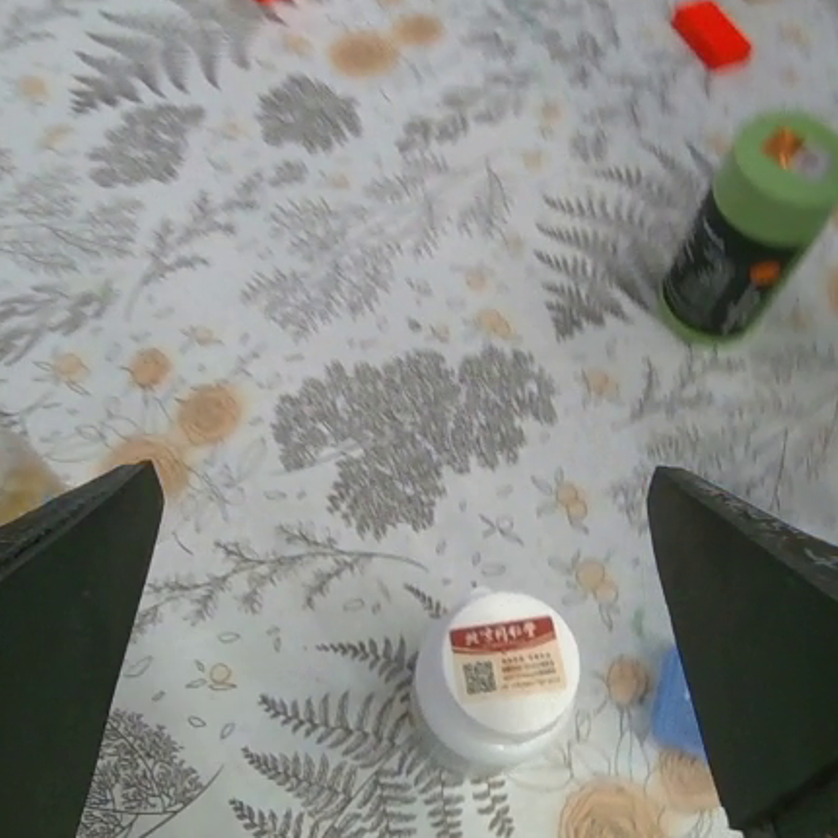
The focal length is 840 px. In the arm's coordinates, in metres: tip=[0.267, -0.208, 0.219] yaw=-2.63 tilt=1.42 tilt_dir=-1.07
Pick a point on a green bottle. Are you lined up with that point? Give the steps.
Green bottle: pixel (782, 181)
Where the gripper would land if lowered straight down: (385, 703)
Gap right in the image ≈ 0.148 m
Gap up in the image ≈ 0.170 m
Image right, in the arm's axes = (cos(yaw), sin(yaw)) = (cos(-2.63), sin(-2.63)) = (-0.872, -0.490)
Image up, in the arm's axes = (-sin(yaw), cos(yaw)) = (0.490, -0.872)
Move = gap right * image right + gap up * image up = 0.148 * (-0.872, -0.490) + 0.170 * (0.490, -0.872) = (-0.046, -0.221) m
Target = tip + move = (0.267, -0.208) + (-0.046, -0.221) = (0.221, -0.429) m
Length of the move = sqrt((-0.046)^2 + (-0.221)^2) = 0.226 m
Lined up (within 0.02 m)? 0.226 >= 0.02, so no
